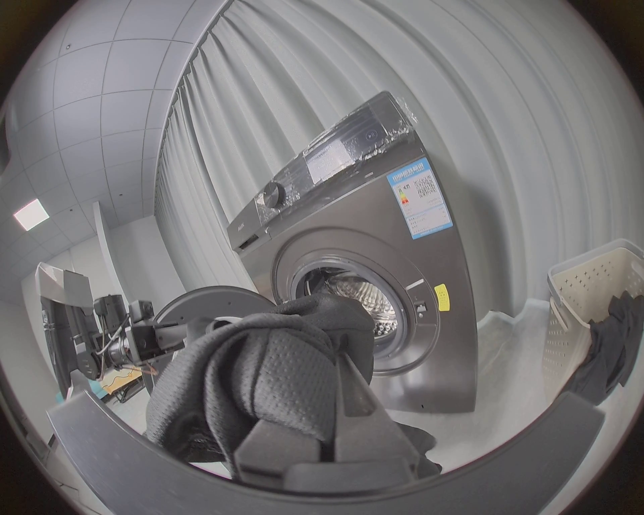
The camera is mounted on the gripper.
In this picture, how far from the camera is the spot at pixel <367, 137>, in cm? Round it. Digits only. 23
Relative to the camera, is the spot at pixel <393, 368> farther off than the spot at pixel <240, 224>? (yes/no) no
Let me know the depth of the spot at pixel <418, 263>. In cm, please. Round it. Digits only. 28
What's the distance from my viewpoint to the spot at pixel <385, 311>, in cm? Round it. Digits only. 63
